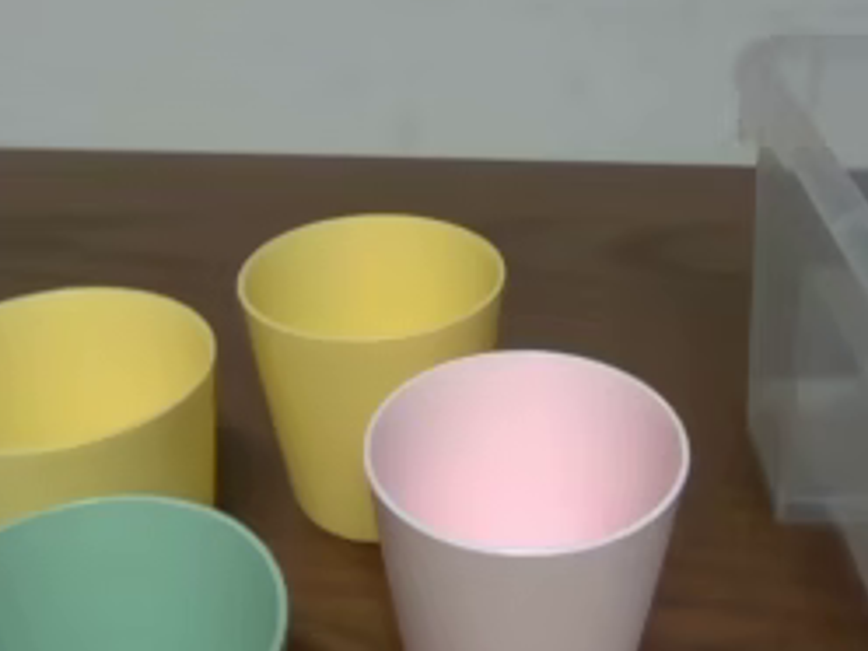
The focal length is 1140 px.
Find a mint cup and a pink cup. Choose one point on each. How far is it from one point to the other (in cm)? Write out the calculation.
Mint cup: pixel (113, 607), depth: about 25.3 cm
Pink cup: pixel (526, 439), depth: about 30.4 cm
Difference across the image: about 9.7 cm
Depth difference = 30.4 - 25.3 = 5.1 cm
Distance = sqrt(difference across the image^2 + depth difference^2) = sqrt(9.7^2 + 5.1^2) = 11.0 cm
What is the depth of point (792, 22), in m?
0.560
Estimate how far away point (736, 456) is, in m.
0.399
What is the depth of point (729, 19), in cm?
55.9
